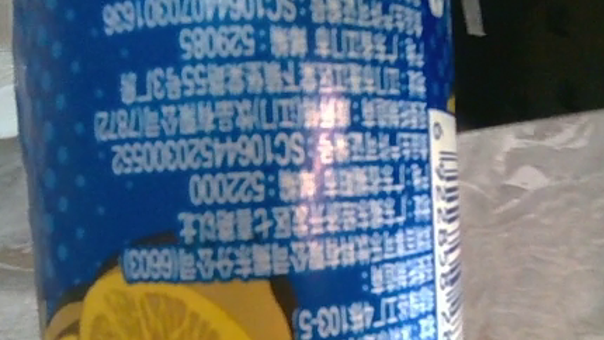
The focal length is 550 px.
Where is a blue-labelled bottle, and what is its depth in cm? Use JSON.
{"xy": [233, 27], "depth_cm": 5.4}
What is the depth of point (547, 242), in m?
0.34
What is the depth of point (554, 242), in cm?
34.4
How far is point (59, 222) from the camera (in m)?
0.06
